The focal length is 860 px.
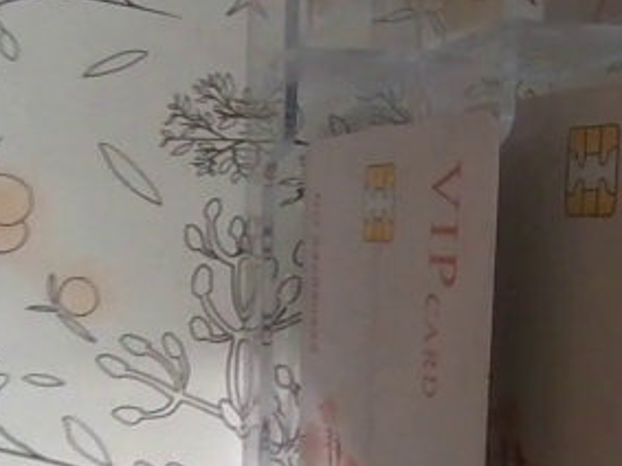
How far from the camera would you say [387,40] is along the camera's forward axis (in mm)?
154

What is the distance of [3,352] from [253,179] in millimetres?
53

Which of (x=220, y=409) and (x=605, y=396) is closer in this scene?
(x=605, y=396)

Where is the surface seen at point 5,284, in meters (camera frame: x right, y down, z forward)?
(-0.052, 0.009, 0.150)

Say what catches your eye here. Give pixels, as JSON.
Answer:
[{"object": "clear rack", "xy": [295, 89]}]

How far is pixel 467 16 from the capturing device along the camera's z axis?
155 millimetres

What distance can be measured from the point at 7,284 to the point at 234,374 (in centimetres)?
4.2

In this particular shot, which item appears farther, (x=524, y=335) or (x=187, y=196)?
(x=187, y=196)

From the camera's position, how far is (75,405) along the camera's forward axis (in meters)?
0.151

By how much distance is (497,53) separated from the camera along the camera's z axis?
15.4 centimetres

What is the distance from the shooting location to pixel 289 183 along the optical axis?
6.02 inches

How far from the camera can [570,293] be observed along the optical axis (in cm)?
9.6

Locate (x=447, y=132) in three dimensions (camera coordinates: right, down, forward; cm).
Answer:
(1.5, -1.1, 9.8)

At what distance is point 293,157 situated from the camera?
153 millimetres

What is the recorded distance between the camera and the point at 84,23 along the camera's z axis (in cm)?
15.1

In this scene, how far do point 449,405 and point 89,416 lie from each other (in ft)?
0.265

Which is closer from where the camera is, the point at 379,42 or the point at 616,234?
the point at 616,234
